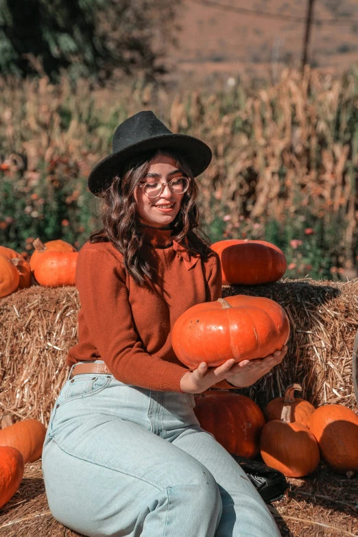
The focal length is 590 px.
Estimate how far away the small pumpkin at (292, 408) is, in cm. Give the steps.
Endpoints: (264, 409), (315, 409)
True span ≈ 28.9 cm
Span in pixels = 315 − 264 = 51 px
Depth = focal length × true span / span in pixels = 590 × 28.9 / 51 = 334.3 cm
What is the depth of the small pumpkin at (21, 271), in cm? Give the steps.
Endpoints: (18, 257), (27, 287)
True span ≈ 21.1 cm
Span in pixels = √((27 − 18)² + (287 − 257)²) = 31 px
Depth = focal length × true span / span in pixels = 590 × 21.1 / 31 = 401.6 cm
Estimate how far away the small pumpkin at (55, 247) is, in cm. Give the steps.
Endpoints: (29, 267), (73, 246)
True span ≈ 33.8 cm
Span in pixels = √((73 − 29)² + (267 − 246)²) = 49 px
Depth = focal length × true span / span in pixels = 590 × 33.8 / 49 = 407.0 cm
